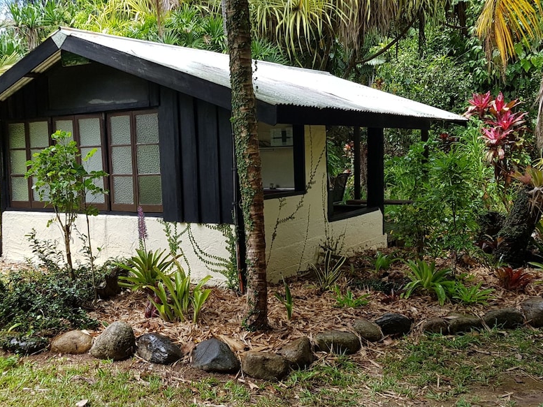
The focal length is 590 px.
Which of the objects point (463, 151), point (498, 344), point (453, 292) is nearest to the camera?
point (498, 344)

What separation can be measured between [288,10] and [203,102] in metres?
7.21

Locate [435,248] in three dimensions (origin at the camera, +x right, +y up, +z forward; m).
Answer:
(1.71, -0.48, 6.34)

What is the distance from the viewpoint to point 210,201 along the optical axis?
20.6 ft

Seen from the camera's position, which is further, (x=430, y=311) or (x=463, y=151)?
(x=463, y=151)

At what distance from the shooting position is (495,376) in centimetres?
436

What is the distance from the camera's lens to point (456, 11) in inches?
527

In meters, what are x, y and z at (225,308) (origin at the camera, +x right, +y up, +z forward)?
(-0.43, -0.98, 5.52)

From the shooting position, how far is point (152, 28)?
1332 centimetres

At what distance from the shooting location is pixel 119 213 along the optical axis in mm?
7180

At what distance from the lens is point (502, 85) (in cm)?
1307

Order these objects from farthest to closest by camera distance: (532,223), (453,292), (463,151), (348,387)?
(463,151) > (532,223) > (453,292) > (348,387)

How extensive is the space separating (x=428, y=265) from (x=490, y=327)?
104 centimetres

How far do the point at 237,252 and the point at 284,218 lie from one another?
962 millimetres

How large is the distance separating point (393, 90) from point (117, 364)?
10134 millimetres

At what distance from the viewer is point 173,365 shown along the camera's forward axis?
4370 millimetres

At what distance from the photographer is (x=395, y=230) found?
672 cm

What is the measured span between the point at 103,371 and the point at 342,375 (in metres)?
1.75

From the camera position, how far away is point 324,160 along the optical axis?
7.58 m

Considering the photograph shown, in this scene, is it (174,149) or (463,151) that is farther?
(463,151)

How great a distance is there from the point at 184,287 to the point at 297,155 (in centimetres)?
255

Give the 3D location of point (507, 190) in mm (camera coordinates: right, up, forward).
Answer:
(3825, 216, 9953)

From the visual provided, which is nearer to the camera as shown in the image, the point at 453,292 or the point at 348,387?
the point at 348,387
